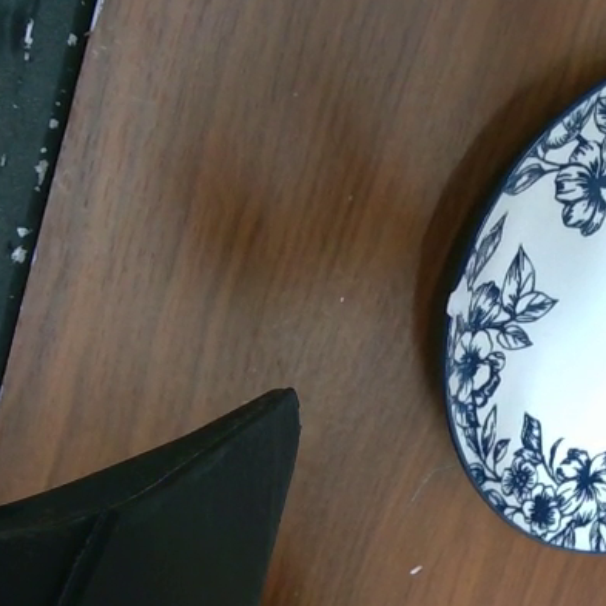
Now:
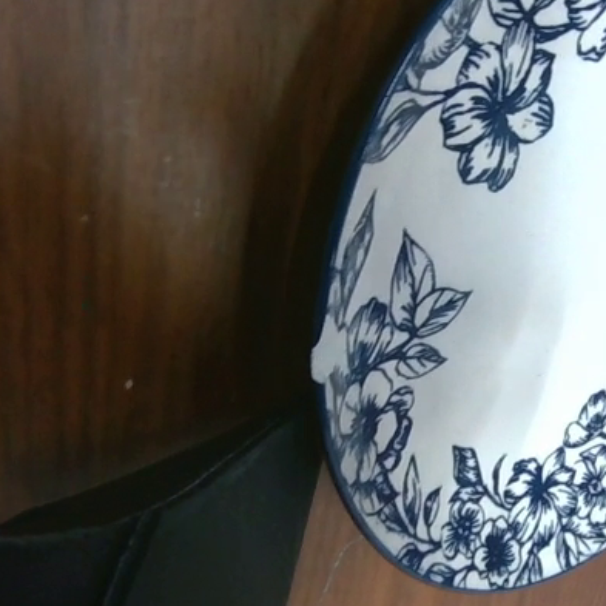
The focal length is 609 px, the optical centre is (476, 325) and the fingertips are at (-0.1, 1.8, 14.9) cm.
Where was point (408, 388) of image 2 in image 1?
[502, 354]
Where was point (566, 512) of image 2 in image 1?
[605, 508]
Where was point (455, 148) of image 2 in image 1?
[562, 201]
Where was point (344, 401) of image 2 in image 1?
[460, 339]
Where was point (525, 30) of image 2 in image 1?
out of view
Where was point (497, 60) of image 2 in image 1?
[597, 152]
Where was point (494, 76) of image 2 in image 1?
[594, 162]
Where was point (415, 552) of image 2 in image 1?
[482, 473]
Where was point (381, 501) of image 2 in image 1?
[468, 423]
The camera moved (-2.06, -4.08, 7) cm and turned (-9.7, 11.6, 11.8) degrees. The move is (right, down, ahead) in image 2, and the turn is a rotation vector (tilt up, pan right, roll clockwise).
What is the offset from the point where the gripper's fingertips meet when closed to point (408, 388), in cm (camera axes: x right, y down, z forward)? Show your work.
Match in image 1: (502, 354)
Lens distortion: small
Corrected for the turn = (502, 354) rotated by (9.7, -11.6, -11.8) degrees = (373, 257)
Parallax in y = 257 − 388 = -131 px
Pixels from centre = 257 − 325 = -68 px
Depth = (focal length × move down − pixels from centre × move ahead) / parallax = (609 × (-4.08) − (-68) × 7) / (-131) = (-2484.72 − (-476)) / (-131) = -2008.72 / (-131) = 15.3 cm
Right of the camera = (x − centre x) × depth / focal length = (408 − 476) × 15.3 / 609 = -1.7 cm
Down from the camera = (y − centre y) × depth / focal length = (388 − 325) × 15.3 / 609 = 1.6 cm
From the fingertips = (right, down, depth) − fingertips = (-1.7, 1.6, 15.3) − (-0.1, 1.8, 14.9) = (-1.6, -0.2, 0.4) cm
Between the fingers? yes
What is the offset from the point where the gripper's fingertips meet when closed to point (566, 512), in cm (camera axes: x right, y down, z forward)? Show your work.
Match in image 1: (605, 508)
Lens distortion: small
Corrected for the turn = (605, 508) rotated by (9.7, -11.6, -11.8) degrees = (501, 381)
Parallax in y = 381 − 512 = -131 px
Pixels from centre = 381 − 325 = 56 px
Depth = (focal length × move down − pixels from centre × move ahead) / parallax = (609 × (-4.08) − 56 × 7) / (-131) = (-2484.72 − 392) / (-131) = -2876.72 / (-131) = 22.0 cm
Right of the camera = (x − centre x) × depth / focal length = (566 − 476) × 22.0 / 609 = 3.3 cm
Down from the camera = (y − centre y) × depth / focal length = (512 − 325) × 22.0 / 609 = 6.8 cm
From the fingertips = (right, down, depth) − fingertips = (3.3, 6.8, 22.0) − (-0.1, 1.8, 14.9) = (3.4, 5.0, 7.1) cm
Between the fingers? no
